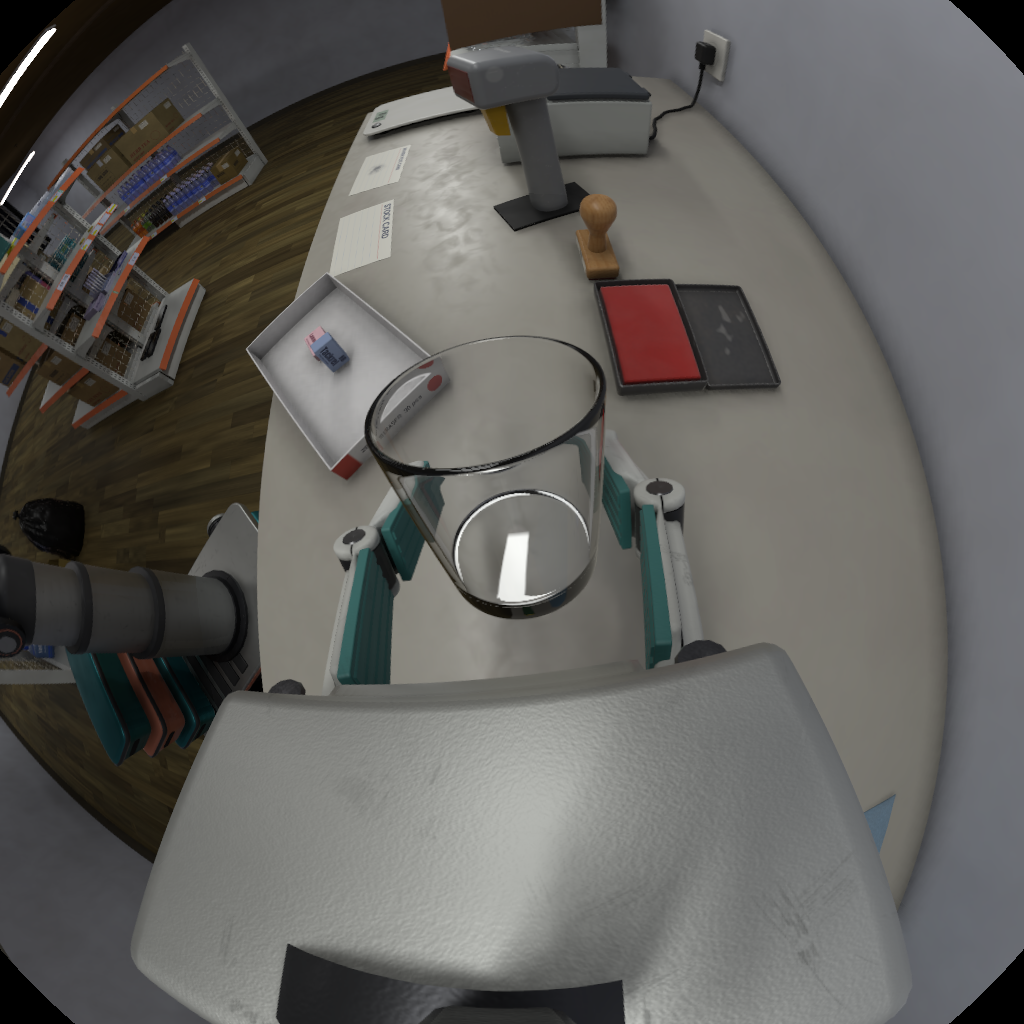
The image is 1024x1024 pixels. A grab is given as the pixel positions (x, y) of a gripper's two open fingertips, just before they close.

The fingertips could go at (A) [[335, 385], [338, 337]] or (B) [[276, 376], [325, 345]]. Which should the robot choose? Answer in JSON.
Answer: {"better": "A", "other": "misses"}

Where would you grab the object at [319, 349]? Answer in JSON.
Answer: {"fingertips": [[312, 384], [362, 337]]}

